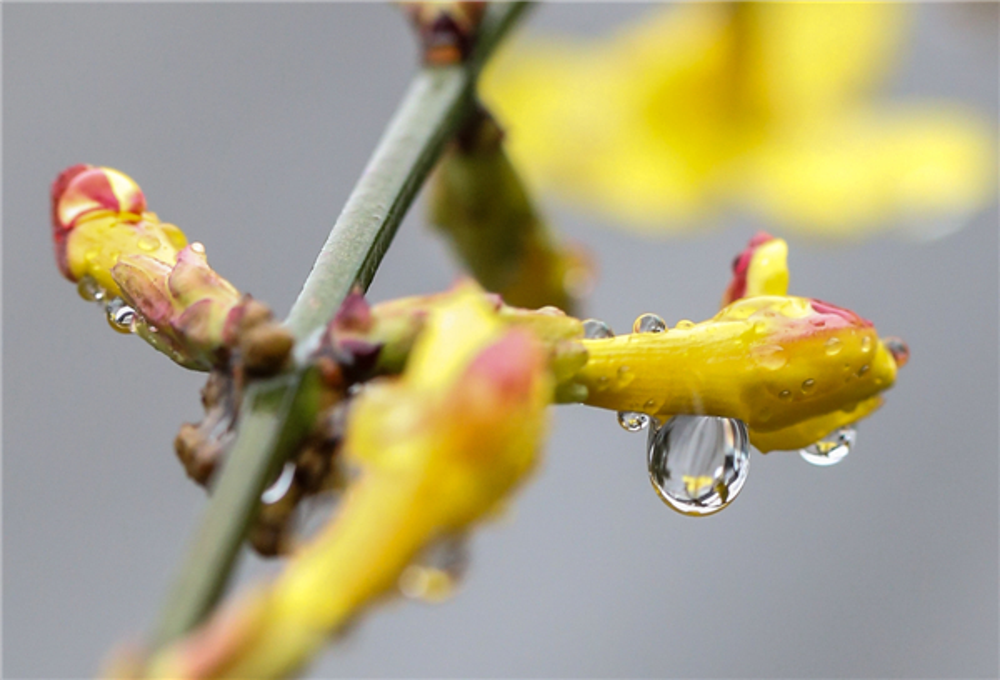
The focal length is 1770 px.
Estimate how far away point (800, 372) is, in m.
0.067
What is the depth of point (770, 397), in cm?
6.7
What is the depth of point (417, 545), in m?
0.054
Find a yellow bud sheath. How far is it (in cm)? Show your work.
Pixel: (745, 365)
Endpoints: (575, 379), (892, 359)
Span in pixels = √((892 − 575)² + (379 − 359)²) = 318 px
Real span ≈ 1.2 cm
Depth = focal length × real span ÷ span in pixels = 1770 × 1.2 ÷ 318 = 6.7 cm
